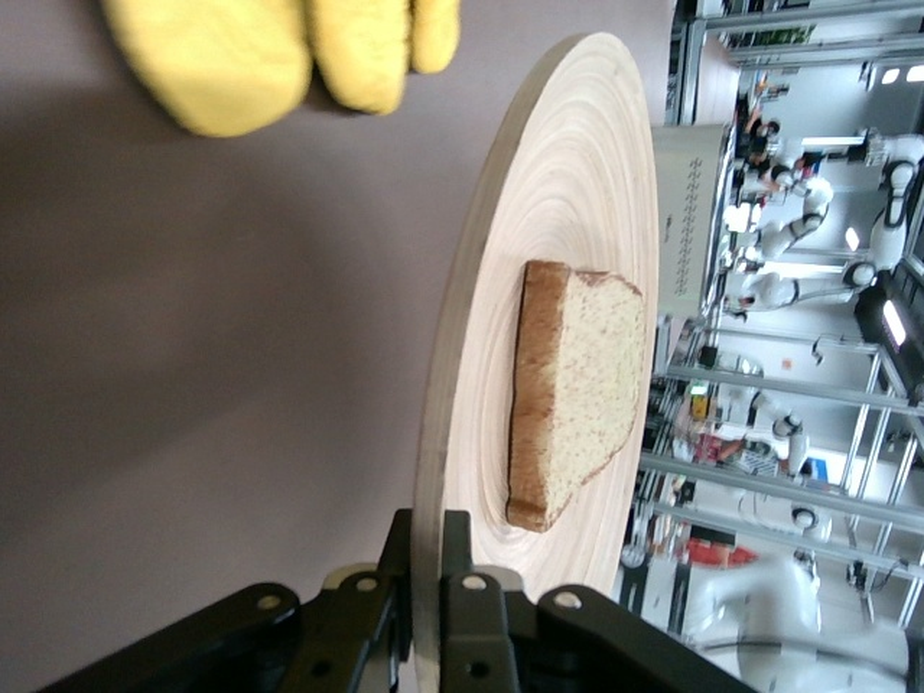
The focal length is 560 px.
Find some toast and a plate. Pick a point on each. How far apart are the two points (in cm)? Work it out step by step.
Toast: at (585, 383), depth ≈ 25.4 cm
Plate: at (576, 189), depth ≈ 24.7 cm
Gap across the image ≈ 8.6 cm
Depth gap = 25.4 - 24.7 = 0.7 cm
Straight-line distance = √(gap across the image² + depth gap²) = √(8.6² + 0.7²) = 8.6 cm
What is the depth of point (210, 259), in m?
0.25
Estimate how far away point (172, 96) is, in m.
0.21
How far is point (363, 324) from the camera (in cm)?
35.5
